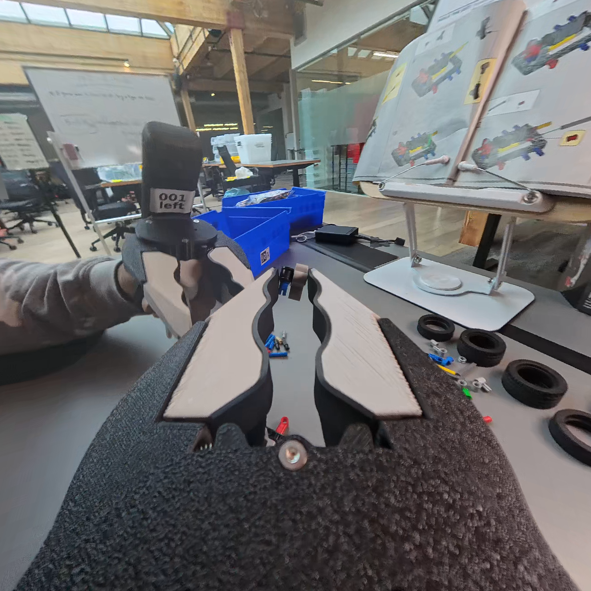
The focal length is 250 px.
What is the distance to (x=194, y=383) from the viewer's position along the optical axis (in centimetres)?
7.1

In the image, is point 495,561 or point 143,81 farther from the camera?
point 143,81

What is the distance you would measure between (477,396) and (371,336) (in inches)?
9.36

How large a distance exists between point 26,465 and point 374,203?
4864 millimetres

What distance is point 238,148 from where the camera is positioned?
4.375 metres

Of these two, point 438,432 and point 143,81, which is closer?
point 438,432

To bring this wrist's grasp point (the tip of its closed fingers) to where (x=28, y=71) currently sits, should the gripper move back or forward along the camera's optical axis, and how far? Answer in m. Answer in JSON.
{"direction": "forward", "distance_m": 1.465}

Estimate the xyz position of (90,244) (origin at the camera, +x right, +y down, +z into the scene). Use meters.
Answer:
(-2.734, -0.684, 3.309)

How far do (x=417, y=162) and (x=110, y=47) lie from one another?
24.506ft

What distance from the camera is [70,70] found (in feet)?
5.615

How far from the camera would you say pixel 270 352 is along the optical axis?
314 mm

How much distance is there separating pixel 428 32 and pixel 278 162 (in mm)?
3714

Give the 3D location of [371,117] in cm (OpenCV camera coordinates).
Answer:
(134.2, -316.7, 440.3)

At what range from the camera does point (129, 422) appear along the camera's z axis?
0.061m

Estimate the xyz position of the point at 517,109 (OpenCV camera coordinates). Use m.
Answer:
(0.241, -0.202, 0.269)

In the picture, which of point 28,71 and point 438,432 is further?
point 28,71

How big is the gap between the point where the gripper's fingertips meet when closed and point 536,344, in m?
0.336

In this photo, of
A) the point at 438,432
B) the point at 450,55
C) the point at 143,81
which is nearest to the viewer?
the point at 438,432

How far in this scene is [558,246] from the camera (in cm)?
220.6

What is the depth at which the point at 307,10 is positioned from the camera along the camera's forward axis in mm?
4513

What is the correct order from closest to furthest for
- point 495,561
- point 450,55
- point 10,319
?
1. point 495,561
2. point 10,319
3. point 450,55

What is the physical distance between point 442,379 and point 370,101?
556.5 centimetres

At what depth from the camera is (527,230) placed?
2604 millimetres

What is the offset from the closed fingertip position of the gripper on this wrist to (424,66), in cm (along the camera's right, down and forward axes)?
(18.2, -30.8, 19.7)

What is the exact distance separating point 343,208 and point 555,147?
4.213 m

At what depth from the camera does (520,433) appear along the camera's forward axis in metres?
0.213

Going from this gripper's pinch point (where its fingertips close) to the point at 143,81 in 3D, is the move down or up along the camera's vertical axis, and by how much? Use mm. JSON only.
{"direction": "up", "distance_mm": 1644}
